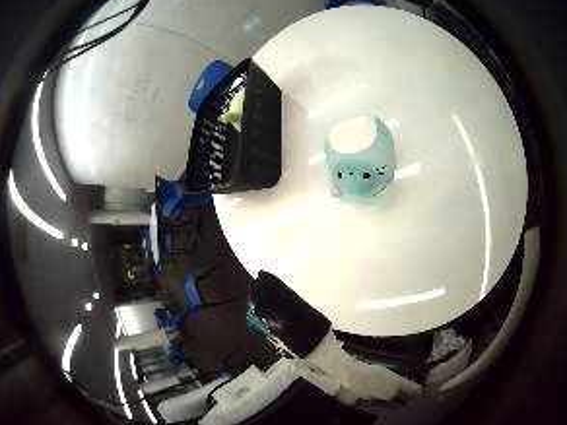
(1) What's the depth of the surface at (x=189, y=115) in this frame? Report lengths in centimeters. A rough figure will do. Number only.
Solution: 160
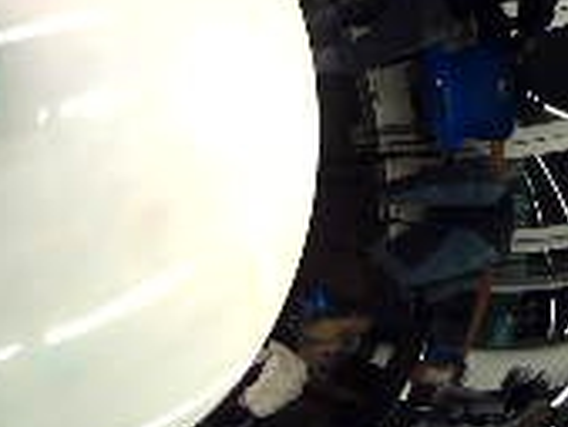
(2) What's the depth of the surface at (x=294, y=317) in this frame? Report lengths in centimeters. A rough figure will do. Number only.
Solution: 121
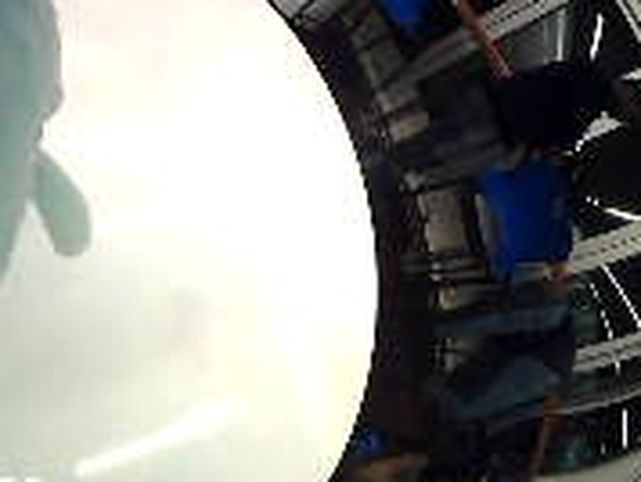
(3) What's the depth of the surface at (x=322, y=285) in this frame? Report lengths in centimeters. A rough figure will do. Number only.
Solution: 33
